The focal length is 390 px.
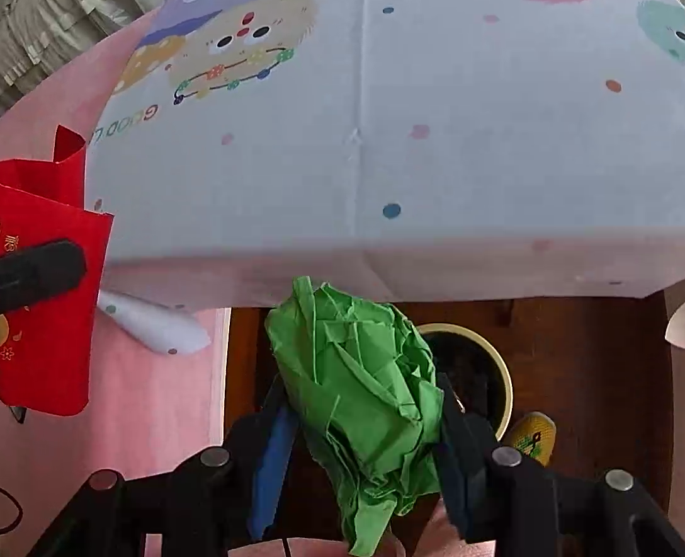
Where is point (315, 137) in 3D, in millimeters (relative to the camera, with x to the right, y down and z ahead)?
(-21, -106, 278)

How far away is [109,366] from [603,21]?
28.17 inches

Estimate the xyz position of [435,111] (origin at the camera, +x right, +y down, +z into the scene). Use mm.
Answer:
(65, -120, 256)

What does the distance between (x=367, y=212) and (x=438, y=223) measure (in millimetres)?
45

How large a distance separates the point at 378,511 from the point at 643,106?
0.31 metres

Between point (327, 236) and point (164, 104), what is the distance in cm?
27.7

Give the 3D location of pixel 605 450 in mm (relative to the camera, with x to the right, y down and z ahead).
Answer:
(606, 402, 688)

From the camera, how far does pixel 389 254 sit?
0.24 meters

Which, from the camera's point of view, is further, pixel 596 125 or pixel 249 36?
pixel 249 36

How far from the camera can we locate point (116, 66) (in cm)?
75.9

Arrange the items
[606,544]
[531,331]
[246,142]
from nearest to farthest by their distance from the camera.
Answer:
1. [606,544]
2. [246,142]
3. [531,331]

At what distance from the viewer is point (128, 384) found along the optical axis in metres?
0.47

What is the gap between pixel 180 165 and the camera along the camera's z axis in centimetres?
31.8

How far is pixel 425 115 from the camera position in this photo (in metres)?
0.26

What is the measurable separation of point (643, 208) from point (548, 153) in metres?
0.07

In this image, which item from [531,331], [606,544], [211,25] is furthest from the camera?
[531,331]

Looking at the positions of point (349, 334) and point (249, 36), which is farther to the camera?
point (249, 36)

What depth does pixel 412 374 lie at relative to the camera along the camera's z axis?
0.10m

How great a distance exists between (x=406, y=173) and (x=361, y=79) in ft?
0.35

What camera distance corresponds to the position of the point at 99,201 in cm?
34.7

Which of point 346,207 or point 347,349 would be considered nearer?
point 347,349

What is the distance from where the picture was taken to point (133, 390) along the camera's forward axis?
47.4cm

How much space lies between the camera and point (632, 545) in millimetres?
40
